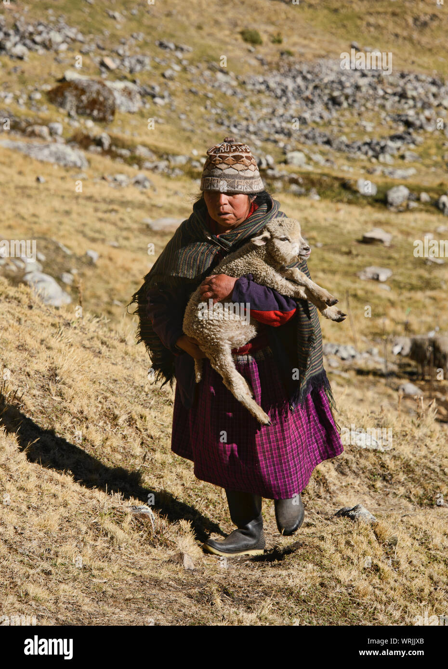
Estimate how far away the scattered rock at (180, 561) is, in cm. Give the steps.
Endpoints: (170, 556), (194, 568)
Actual size ≈ 18.3 cm
Apparent size = √((194 − 170)² + (568 − 556)²) = 27 px
Focal length ≈ 560 px
Distance from the camera = focal length × actual size ÷ apparent size = 560 × 18.3 ÷ 27 = 379.6 cm
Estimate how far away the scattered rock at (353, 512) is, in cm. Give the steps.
Endpoints: (336, 512), (376, 521)
Actual size ≈ 34.9 cm
Apparent size = √((376 − 336)² + (521 − 512)²) = 41 px
Distance from the camera = focal length × actual size ÷ apparent size = 560 × 34.9 ÷ 41 = 476.7 cm
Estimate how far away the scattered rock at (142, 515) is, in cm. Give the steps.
Endpoints: (129, 507), (154, 526)
Actual size ≈ 23.5 cm
Apparent size = √((154 − 129)² + (526 − 507)²) = 31 px
Distance from the camera = focal length × actual size ÷ apparent size = 560 × 23.5 ÷ 31 = 424.5 cm
